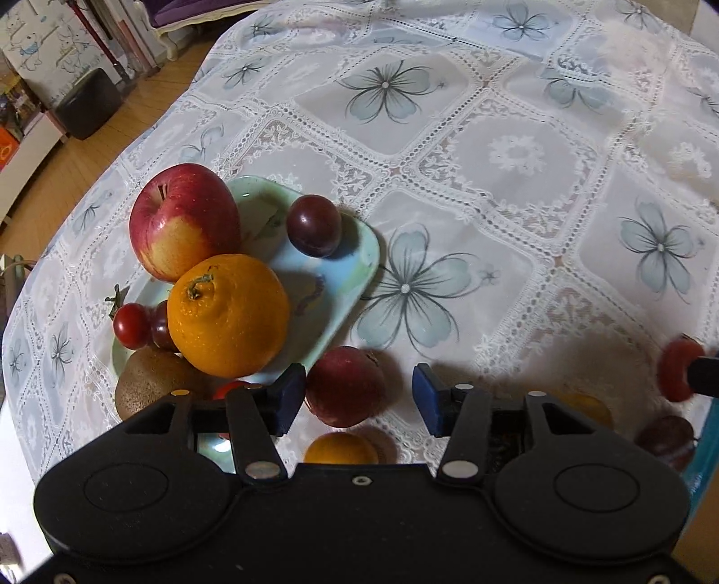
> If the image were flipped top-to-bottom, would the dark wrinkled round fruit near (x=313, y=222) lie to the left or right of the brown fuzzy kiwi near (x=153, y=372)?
Right
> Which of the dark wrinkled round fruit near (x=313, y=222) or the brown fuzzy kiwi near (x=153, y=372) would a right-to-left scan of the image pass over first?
The dark wrinkled round fruit
